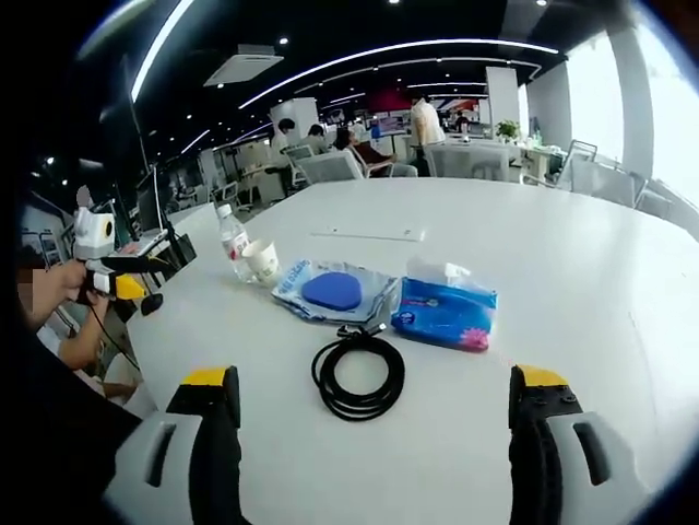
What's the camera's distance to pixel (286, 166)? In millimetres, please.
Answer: 3156
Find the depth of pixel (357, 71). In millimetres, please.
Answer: 3901
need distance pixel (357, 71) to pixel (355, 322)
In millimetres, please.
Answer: 5793
